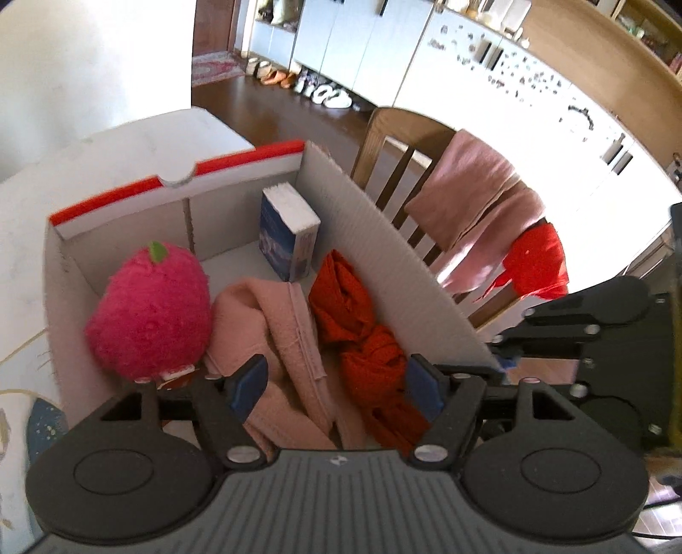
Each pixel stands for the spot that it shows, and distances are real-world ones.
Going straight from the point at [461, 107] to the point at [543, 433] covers 73.1 inches.
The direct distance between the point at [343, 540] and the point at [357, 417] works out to 7.5 inches.
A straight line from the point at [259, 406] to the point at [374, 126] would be 22.0 inches long.
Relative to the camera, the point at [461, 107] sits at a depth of 58.3 inches.
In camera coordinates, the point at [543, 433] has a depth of 2.4 inches.
